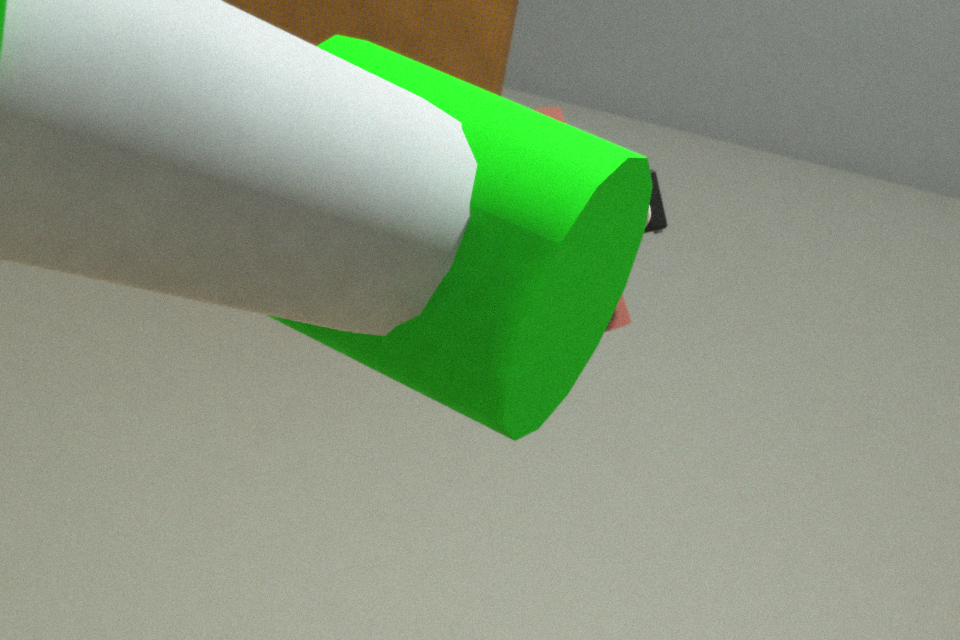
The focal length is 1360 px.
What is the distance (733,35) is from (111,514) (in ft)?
5.464

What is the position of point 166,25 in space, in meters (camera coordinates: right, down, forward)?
(-0.058, -0.055, 0.253)

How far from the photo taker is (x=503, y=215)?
1.100 ft

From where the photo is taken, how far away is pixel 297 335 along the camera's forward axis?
2.243 metres

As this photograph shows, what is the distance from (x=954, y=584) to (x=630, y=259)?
1804mm

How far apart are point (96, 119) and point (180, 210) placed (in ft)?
0.098

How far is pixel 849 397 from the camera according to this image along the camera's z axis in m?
2.342

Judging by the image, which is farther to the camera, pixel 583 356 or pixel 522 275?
pixel 583 356

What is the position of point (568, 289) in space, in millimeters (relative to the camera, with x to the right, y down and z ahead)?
(23, -8, 354)

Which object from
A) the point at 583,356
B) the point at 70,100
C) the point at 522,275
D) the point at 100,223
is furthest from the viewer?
the point at 583,356

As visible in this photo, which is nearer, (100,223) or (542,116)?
(100,223)

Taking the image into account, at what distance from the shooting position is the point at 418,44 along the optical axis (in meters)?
2.121

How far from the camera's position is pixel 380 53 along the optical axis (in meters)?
0.375

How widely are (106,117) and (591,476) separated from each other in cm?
188.3

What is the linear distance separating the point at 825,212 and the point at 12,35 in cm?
272.4

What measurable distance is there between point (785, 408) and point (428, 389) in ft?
6.570

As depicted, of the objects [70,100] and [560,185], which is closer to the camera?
[70,100]

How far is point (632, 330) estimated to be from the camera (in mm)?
2396

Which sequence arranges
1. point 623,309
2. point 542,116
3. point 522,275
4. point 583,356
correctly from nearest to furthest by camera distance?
point 522,275 → point 542,116 → point 583,356 → point 623,309

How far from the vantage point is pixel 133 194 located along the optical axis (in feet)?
0.827

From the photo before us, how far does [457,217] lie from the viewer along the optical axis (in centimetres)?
33.3

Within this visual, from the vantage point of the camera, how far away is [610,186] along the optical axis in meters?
0.348

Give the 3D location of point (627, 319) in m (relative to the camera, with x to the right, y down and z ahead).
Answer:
(0.069, 0.000, 0.637)
